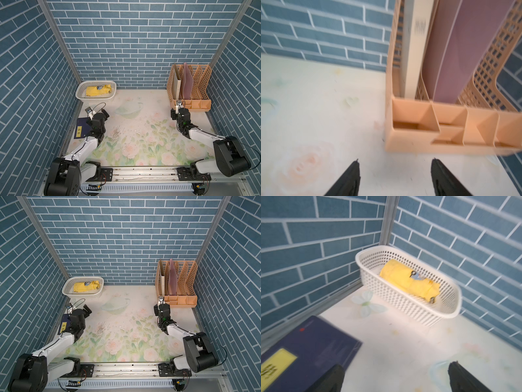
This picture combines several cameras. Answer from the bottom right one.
my fingertips and the dark blue book near (313,345): how far apart? roughly 0.219 m
my fingertips and the white perforated basket near (457,298): how far apart? roughly 0.335 m
my fingertips and the pillowcase near (408,279): how far apart? roughly 0.359 m
